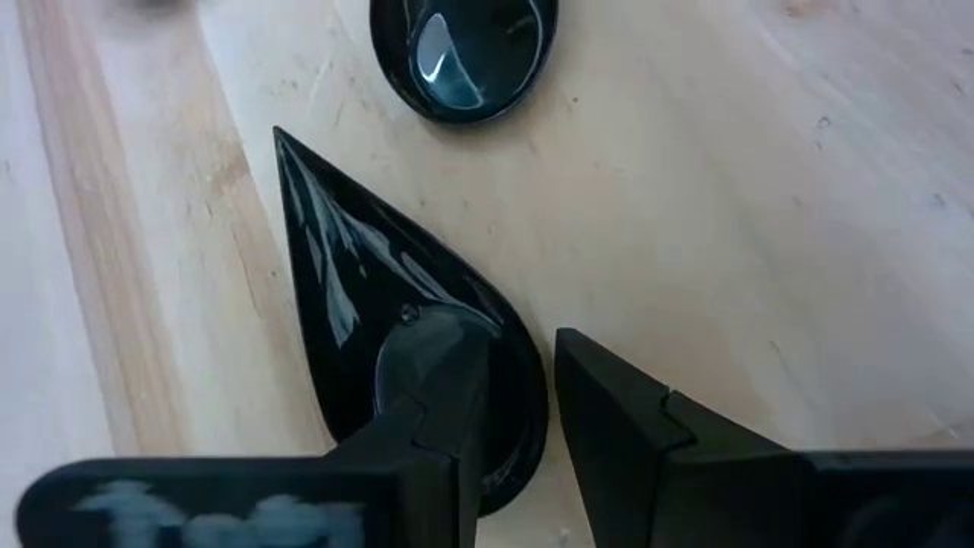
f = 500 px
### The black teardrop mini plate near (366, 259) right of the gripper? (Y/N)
N.

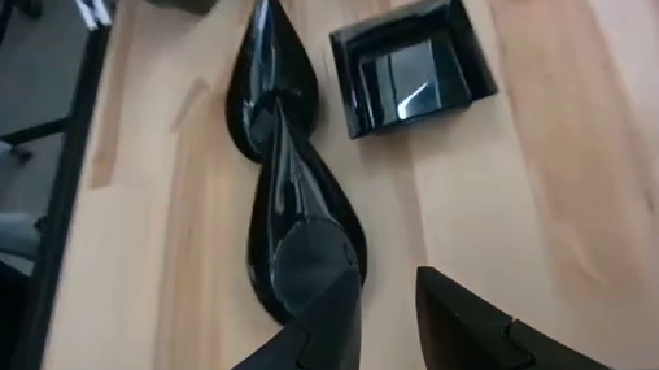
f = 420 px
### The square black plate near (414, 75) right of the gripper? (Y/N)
Y.

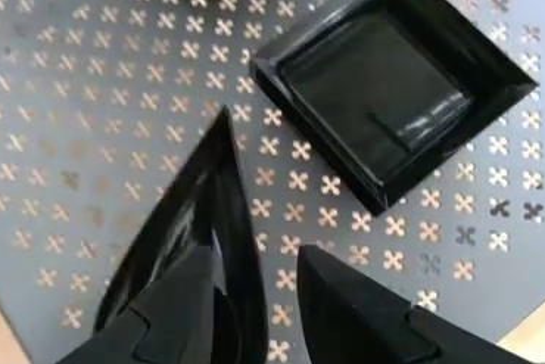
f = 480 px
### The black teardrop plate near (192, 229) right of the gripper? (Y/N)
N.

